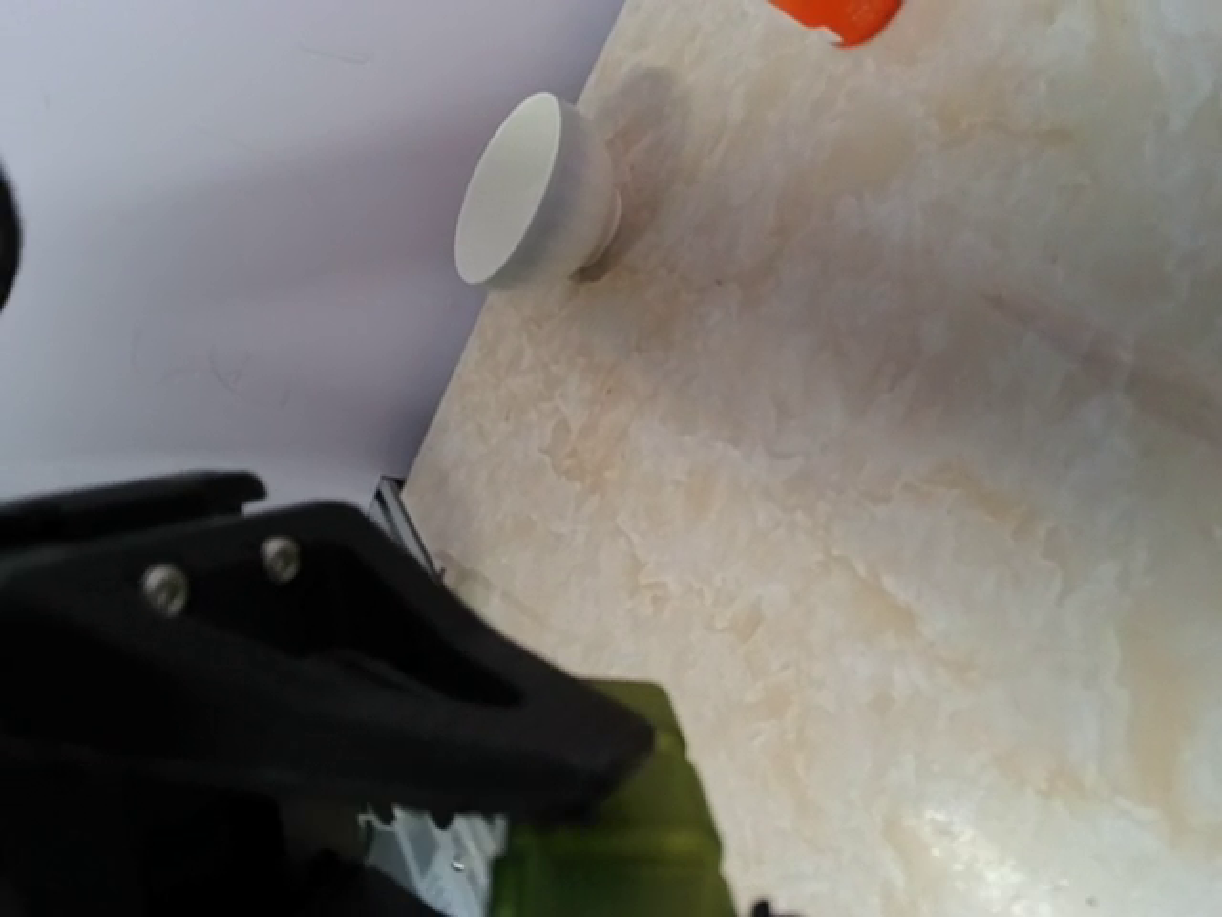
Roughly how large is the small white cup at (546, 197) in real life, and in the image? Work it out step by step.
Real span ≈ 10.5 cm
Edge pixels: (501, 288), (585, 119)
Span in pixels = √((585 − 501)² + (288 − 119)²) = 189 px
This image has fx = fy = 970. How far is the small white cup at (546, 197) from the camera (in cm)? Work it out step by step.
Depth = focal length × real span ÷ span in pixels = 970 × 10.5 ÷ 189 = 53.9 cm
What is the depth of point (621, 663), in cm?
44.8
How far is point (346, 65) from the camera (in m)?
0.627
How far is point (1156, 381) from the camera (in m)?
0.266
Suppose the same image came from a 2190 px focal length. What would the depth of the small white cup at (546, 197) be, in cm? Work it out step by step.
Depth = focal length × real span ÷ span in pixels = 2190 × 10.5 ÷ 189 = 121.7 cm
